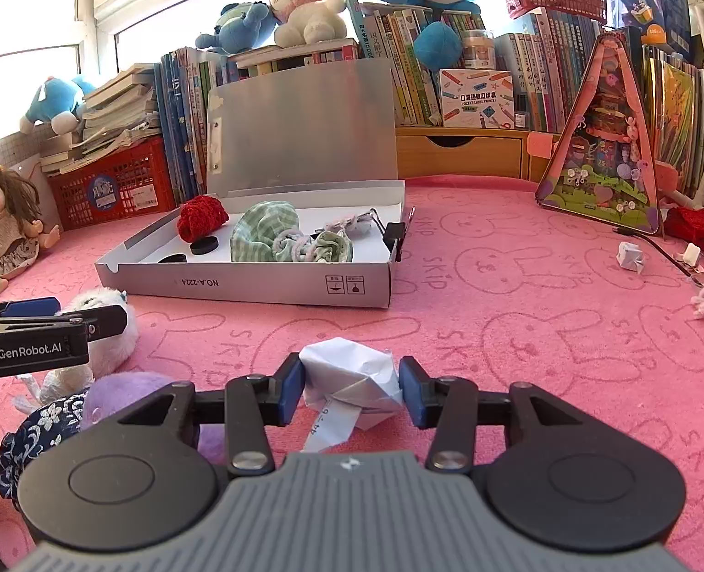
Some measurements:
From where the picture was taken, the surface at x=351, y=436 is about 15.3cm away.
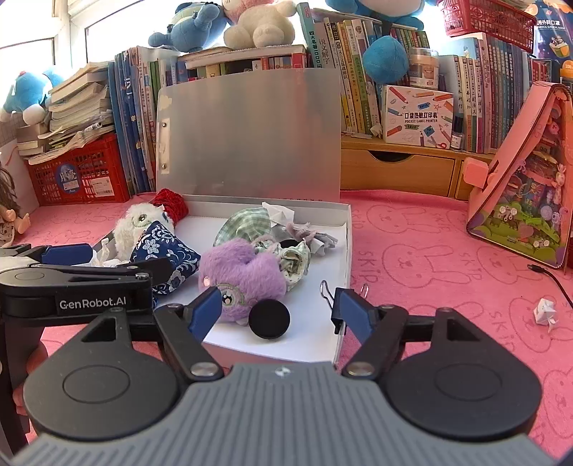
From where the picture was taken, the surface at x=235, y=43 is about 39.1cm away.
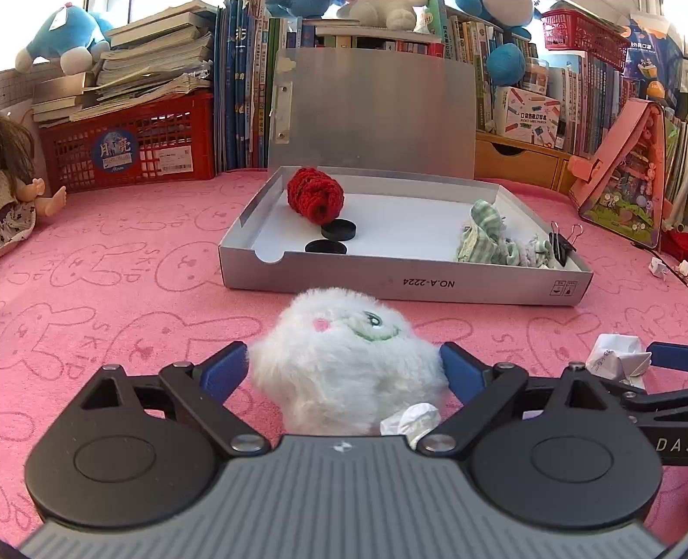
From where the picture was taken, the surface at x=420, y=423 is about 10.5cm away.
